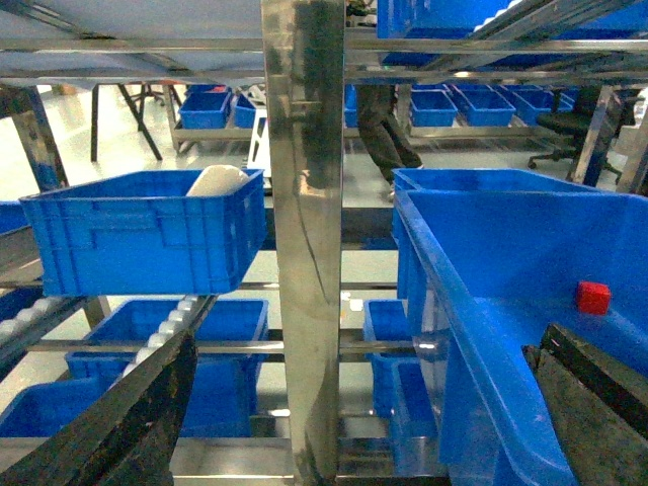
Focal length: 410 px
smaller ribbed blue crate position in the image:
[143, 239]
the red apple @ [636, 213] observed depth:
no red apple in view
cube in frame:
yep
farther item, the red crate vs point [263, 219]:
no red crate in view
